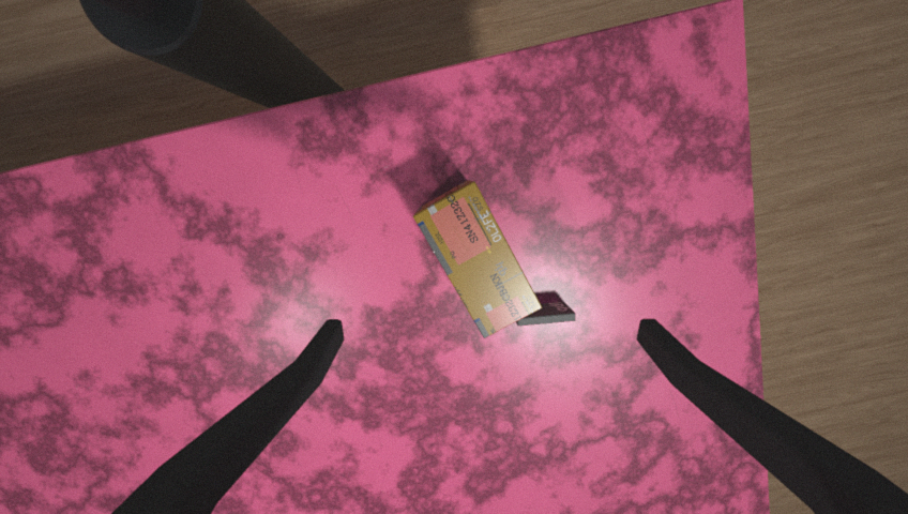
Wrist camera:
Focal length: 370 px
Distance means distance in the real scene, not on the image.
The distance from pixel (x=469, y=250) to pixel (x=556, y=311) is 11.6 centimetres.
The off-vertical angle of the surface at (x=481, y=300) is 90°.
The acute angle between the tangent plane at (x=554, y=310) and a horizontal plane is 89°.
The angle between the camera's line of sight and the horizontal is 78°.
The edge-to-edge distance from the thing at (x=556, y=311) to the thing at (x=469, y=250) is 1.7 centimetres.
